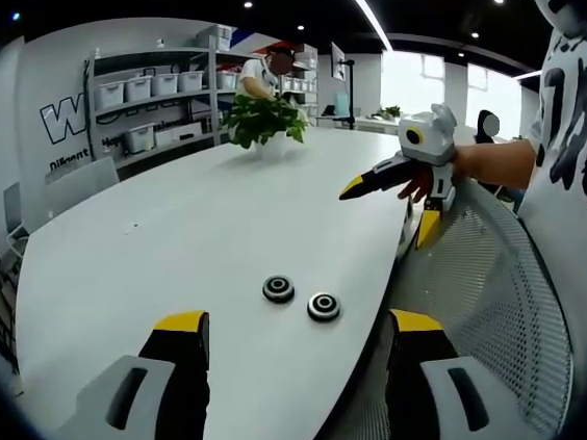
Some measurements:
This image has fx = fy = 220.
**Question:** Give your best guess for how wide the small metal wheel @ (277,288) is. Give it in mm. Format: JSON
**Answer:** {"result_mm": 44}

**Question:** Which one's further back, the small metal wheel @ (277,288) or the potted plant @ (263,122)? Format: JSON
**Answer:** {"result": "potted plant"}

